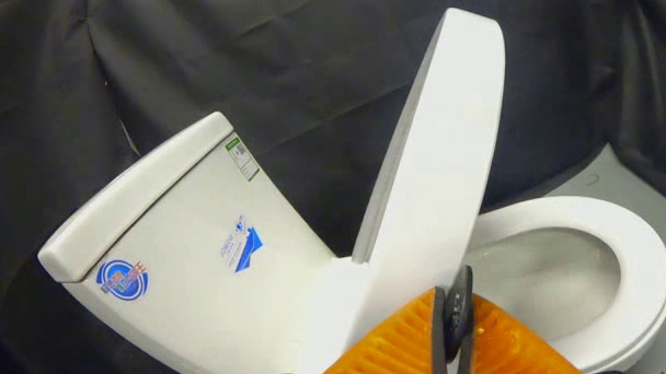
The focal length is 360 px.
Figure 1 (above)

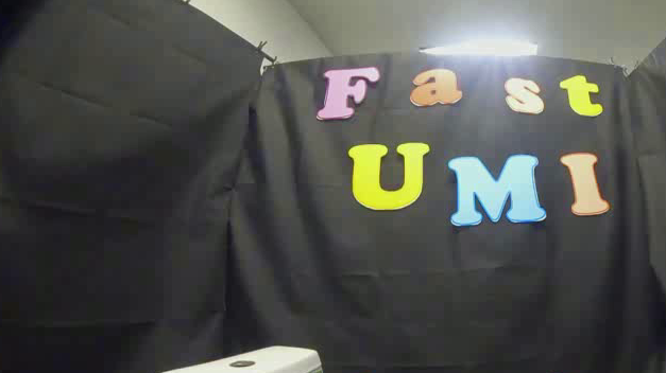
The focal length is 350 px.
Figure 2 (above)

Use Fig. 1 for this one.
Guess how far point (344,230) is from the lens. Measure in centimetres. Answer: 123.9
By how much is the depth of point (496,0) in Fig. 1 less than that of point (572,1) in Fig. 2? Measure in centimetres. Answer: 128.4
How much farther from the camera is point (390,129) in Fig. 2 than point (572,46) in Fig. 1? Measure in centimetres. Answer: 55.6
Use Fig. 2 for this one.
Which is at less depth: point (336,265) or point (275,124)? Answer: point (336,265)
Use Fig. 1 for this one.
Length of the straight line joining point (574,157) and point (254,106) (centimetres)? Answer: 109.7
